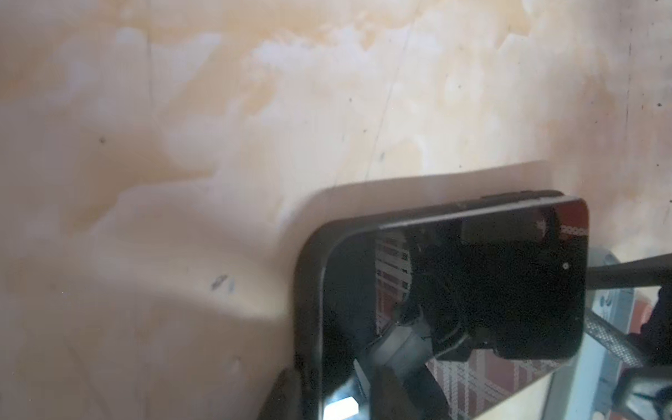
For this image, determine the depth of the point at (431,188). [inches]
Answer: around 5.1 inches
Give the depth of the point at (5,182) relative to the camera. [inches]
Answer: around 2.4 inches
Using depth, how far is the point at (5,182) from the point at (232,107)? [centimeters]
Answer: around 4.2 centimeters
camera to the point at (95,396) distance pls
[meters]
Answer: around 0.075 meters
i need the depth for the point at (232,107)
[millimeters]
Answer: around 83 millimeters
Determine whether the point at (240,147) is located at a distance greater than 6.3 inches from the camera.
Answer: no
